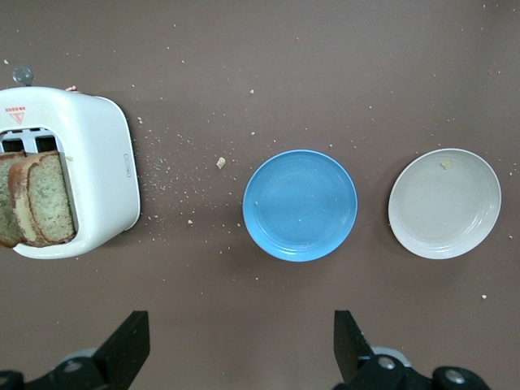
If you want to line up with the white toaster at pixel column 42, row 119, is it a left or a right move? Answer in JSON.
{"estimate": "left"}
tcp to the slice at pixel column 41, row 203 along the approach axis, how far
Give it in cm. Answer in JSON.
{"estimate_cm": 19.1}
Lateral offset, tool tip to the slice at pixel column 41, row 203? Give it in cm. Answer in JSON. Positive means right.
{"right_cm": -24.0}
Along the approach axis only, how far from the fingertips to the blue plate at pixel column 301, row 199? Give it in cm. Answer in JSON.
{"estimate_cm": 39.7}
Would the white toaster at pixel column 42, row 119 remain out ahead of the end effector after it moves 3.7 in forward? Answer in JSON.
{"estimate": true}
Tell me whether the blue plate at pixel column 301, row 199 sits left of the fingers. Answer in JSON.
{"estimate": false}
